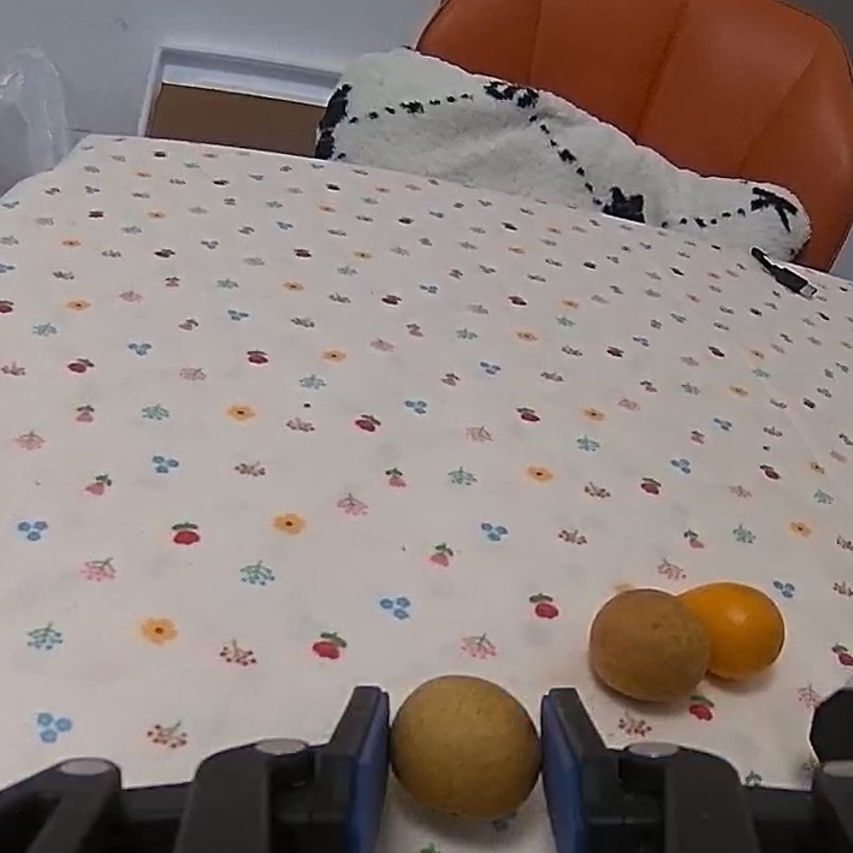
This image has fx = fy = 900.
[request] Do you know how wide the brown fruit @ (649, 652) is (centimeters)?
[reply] ~2.7 centimeters
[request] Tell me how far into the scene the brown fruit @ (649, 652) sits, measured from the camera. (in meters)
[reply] ~0.193 meters
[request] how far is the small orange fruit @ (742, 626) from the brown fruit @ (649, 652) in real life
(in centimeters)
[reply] ~3.1 centimeters
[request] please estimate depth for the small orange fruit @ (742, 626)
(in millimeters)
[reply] ~208 millimeters
